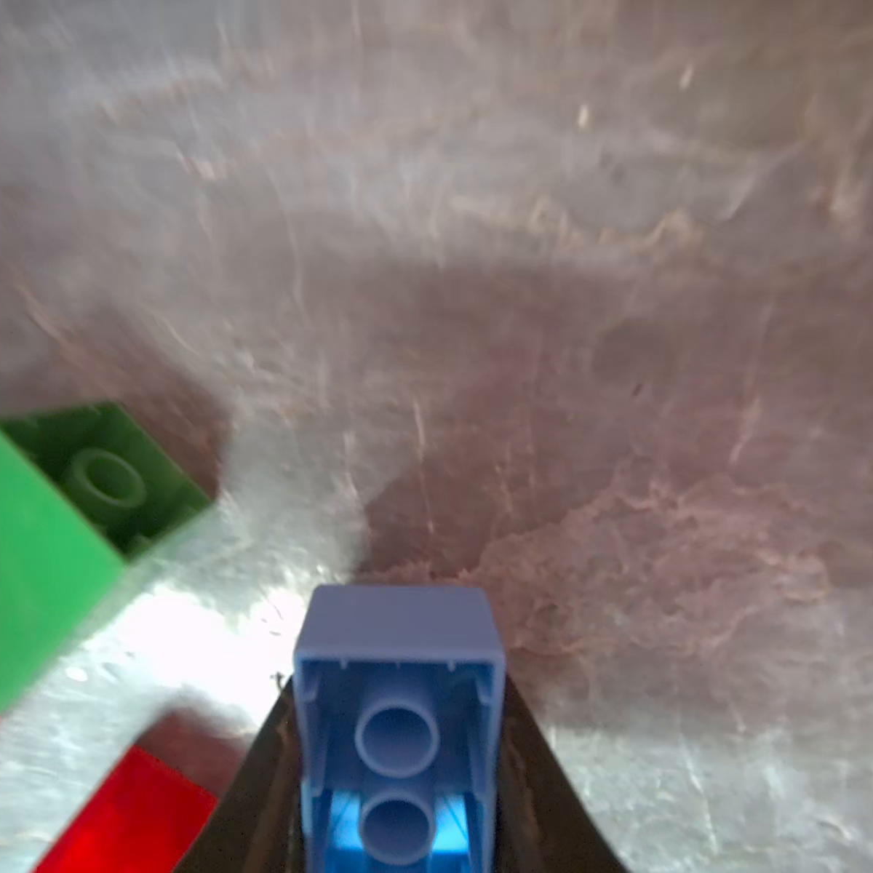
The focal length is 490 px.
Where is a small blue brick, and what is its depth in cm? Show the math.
Pixel: (399, 652)
Edges: (300, 729), (499, 729)
Apparent size = 499 − 300 = 199 px
Actual size ≈ 3.0 cm
Depth = focal length × actual size ÷ apparent size = 490 × 3.0 ÷ 199 = 7.4 cm
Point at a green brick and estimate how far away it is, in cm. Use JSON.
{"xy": [60, 492], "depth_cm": 7.9}
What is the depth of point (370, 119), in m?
0.094
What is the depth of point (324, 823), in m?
0.080
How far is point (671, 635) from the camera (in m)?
0.102
